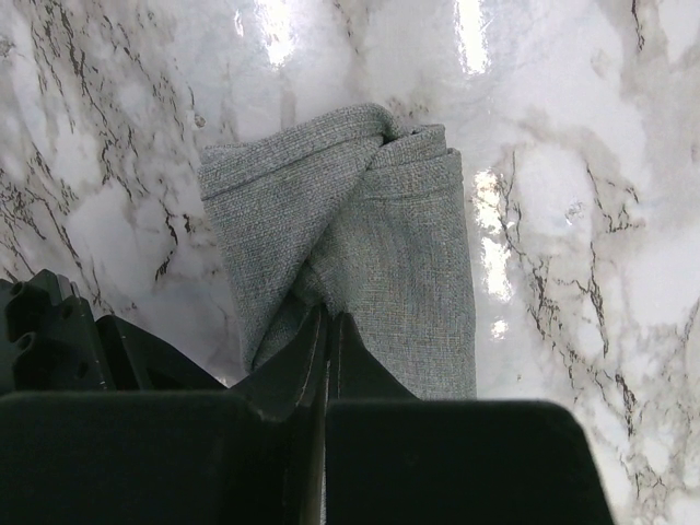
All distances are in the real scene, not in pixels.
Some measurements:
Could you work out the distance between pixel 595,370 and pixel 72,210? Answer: About 0.214 metres
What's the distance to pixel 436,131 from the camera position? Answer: About 0.139 metres
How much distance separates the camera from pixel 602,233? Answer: About 0.159 metres
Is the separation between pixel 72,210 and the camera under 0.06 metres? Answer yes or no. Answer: No
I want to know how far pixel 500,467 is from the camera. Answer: About 0.030 metres
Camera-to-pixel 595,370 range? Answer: About 0.173 metres
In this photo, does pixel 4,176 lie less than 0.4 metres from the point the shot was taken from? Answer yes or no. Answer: Yes
